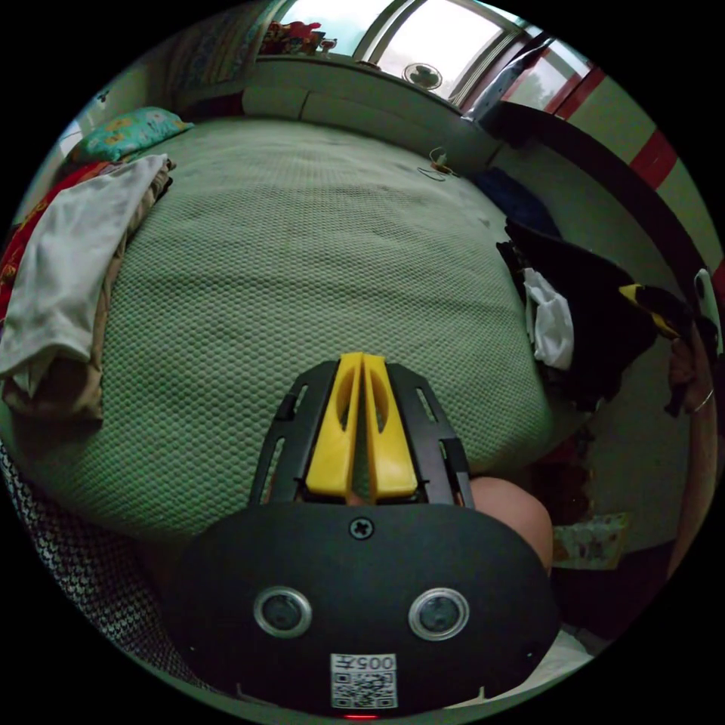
Question: Along the viewing direction, how far away is the point at (334,282)?
Answer: approximately 24.2cm

Question: Quick check: how far is the point at (400,307) from the point at (460,337)?
Answer: approximately 9.4cm

Question: How far does the point at (492,222) sit from the point at (282,282)?
Answer: approximately 90.3cm

Question: How far into the scene is the point at (342,254), counting from the camera?
Answer: approximately 26.2cm

Question: Tell me how far into the scene the point at (282,282) sits, measured from the camera.
Answer: approximately 21.8cm

